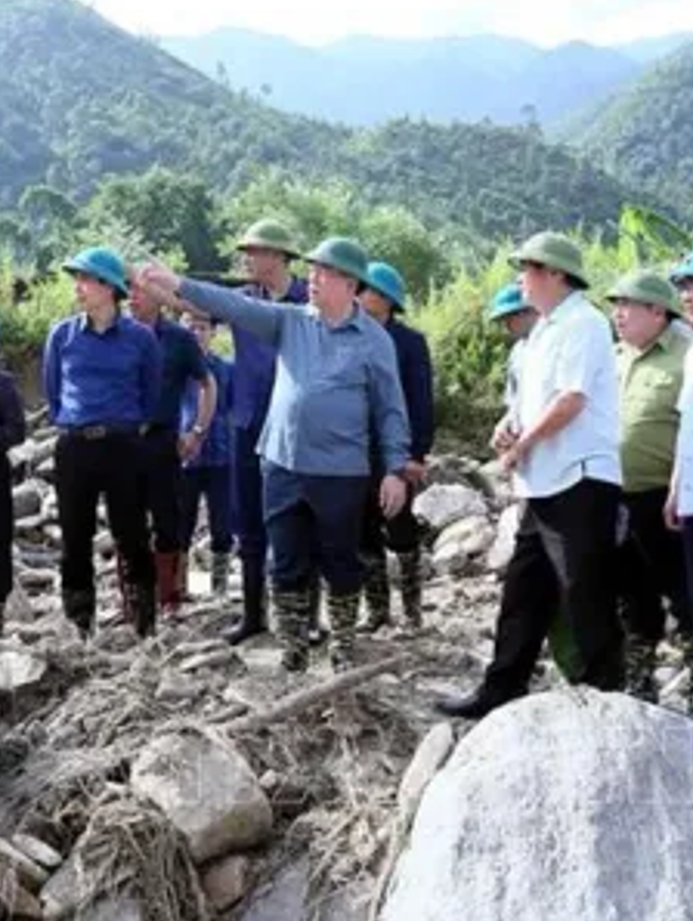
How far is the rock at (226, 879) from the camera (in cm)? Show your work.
Opposite edges: (225, 857), (225, 911)
True size ~ 15.2 cm
Size in the image = 911 - 857 = 54 px
Focal length ~ 1310 px
Depth = focal length * true size / size in the image = 1310 * 15.2 / 54 = 368.7 cm
